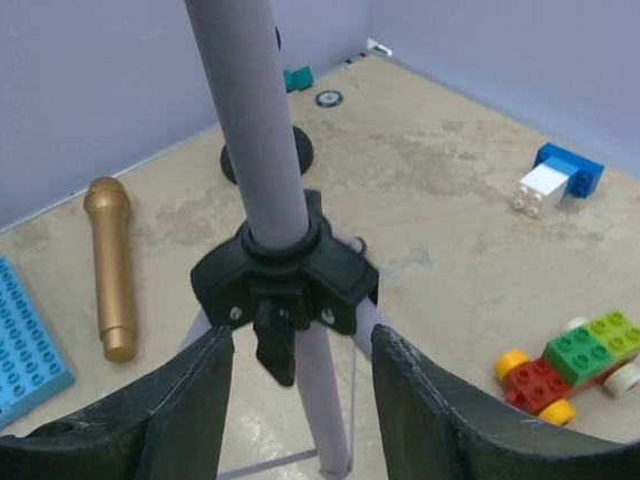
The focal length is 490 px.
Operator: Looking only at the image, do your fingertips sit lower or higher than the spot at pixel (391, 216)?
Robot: lower
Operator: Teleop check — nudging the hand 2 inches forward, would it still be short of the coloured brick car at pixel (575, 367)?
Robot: yes
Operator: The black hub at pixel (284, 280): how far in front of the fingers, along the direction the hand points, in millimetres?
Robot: 24 millimetres
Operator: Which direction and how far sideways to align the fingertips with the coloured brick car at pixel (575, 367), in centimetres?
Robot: 19.3 centimetres right
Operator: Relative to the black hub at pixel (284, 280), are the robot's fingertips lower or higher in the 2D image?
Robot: lower
